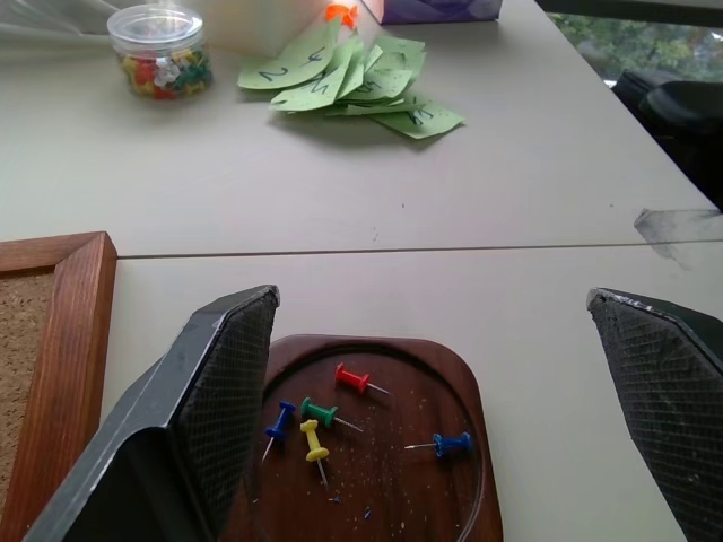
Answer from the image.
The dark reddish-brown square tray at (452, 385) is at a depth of 0.184 m.
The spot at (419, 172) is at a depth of 0.292 m.
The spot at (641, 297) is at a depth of 0.086 m.
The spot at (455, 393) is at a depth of 0.183 m.
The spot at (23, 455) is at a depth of 0.146 m.
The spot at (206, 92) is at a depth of 0.330 m.
